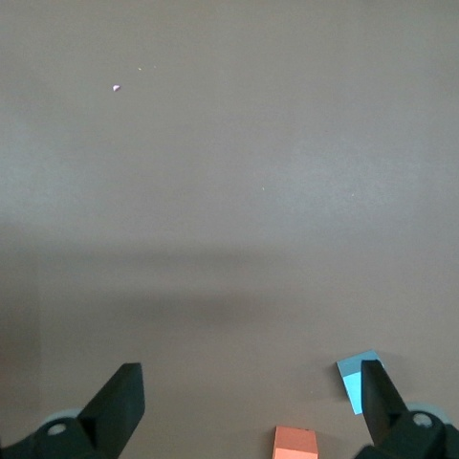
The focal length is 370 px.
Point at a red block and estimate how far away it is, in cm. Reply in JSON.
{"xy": [295, 444], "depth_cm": 54.7}
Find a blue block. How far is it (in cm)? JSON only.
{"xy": [348, 367], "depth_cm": 55.5}
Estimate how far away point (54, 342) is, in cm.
58.0
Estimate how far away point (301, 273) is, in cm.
57.3
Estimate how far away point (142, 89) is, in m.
0.56
